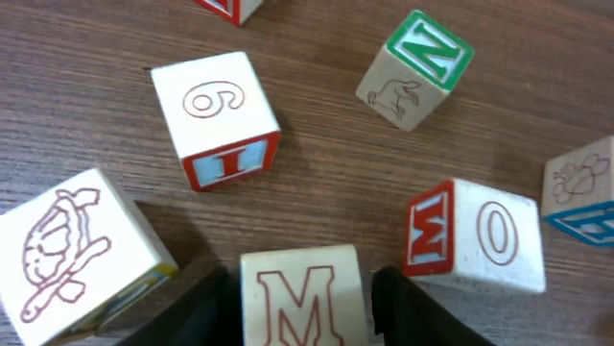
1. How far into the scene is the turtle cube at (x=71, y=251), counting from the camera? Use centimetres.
I'd estimate 7.1 centimetres.
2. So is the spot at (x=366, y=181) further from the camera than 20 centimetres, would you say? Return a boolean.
False
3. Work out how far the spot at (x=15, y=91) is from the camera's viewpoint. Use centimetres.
Roughly 11.3 centimetres.
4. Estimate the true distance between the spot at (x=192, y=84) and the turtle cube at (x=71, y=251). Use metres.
About 0.054 metres apart.
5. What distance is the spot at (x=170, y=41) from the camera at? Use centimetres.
Estimated at 13.4 centimetres.
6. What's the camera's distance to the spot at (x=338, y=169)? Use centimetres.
It's roughly 12.8 centimetres from the lens.
